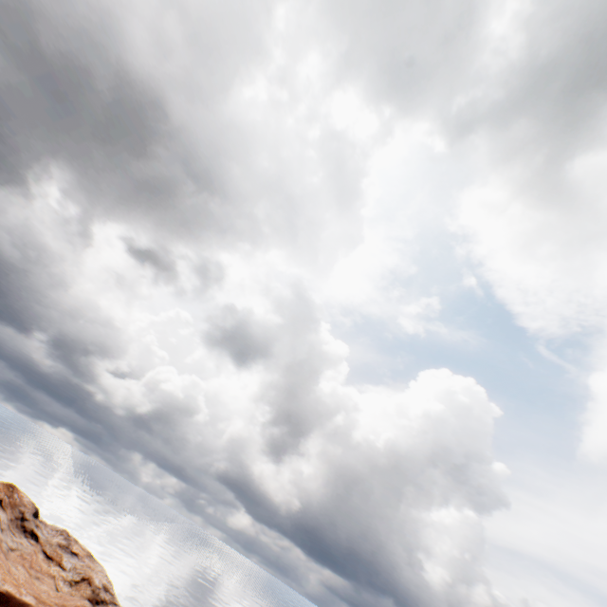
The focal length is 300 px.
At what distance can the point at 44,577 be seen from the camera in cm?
3391

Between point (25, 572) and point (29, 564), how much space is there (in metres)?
3.33

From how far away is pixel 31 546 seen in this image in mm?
35875

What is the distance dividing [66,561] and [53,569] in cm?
327

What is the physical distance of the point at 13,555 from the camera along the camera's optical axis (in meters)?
32.4

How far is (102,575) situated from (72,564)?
17.1 feet

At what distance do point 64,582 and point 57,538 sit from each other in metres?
5.97

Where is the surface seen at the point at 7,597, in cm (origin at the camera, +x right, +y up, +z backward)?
(-2333, -2318, -2389)

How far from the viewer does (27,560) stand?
3381 centimetres

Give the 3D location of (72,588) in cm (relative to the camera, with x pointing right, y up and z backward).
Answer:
(-2815, -3475, -3700)

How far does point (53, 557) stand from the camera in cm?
3794

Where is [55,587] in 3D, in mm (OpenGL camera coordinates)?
(-28550, -32699, -34938)

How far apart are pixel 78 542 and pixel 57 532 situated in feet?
13.8

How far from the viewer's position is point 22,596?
24.8 metres

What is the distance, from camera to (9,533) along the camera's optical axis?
111ft

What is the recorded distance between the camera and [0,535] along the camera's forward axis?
102 ft

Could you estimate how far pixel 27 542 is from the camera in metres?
35.8
